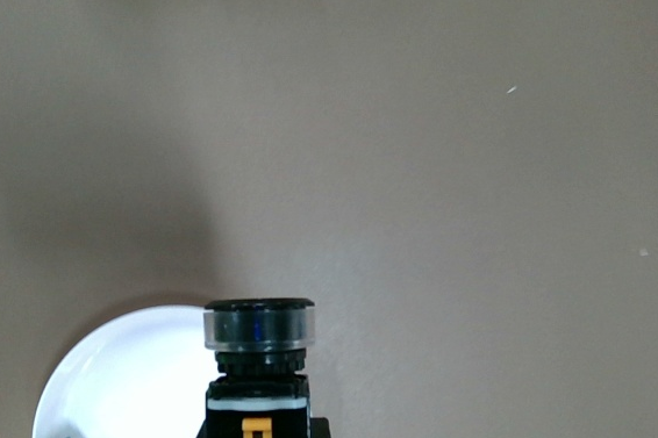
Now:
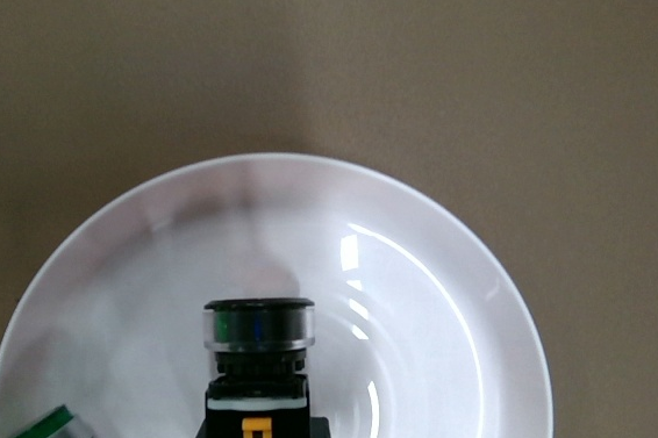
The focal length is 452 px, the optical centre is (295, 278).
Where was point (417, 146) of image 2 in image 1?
[235, 288]
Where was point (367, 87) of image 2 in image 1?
[207, 263]
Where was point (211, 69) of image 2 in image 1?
[127, 263]
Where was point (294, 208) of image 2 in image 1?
[174, 328]
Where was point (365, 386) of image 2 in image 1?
hidden
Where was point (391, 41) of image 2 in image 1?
[216, 239]
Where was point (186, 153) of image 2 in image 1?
[118, 305]
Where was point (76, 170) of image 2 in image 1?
[63, 319]
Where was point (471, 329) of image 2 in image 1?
hidden
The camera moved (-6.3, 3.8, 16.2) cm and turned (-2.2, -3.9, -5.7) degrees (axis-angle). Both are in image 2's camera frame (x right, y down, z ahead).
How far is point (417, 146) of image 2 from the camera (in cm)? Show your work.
In image 1: (235, 288)
Lens distortion: small
Without the rotation = (235, 288) rotated by (2.2, 3.9, 5.7) degrees = (266, 266)
Shift in x = 266 − 417 = -151 px
Pixels from centre = 266 − 295 = -29 px
Depth = (focal length × move right − pixels from centre × move ahead) / shift = (452 × (-6.3) − (-29) × 16.2) / (-151) = (-2847.6 − (-469.8)) / (-151) = -2377.8 / (-151) = 15.7 cm
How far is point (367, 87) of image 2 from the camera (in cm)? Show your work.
In image 1: (207, 263)
Lens distortion: small
Without the rotation = (207, 263) rotated by (2.2, 3.9, 5.7) degrees = (241, 239)
Shift in y = 239 − 87 = 152 px
Pixels from centre = 239 − 278 = -39 px
Depth = (focal length × move down − pixels from centre × move ahead) / shift = (452 × 3.8 − (-39) × 16.2) / 152 = (1717.6 − (-631.8)) / 152 = 2349.4 / 152 = 15.5 cm
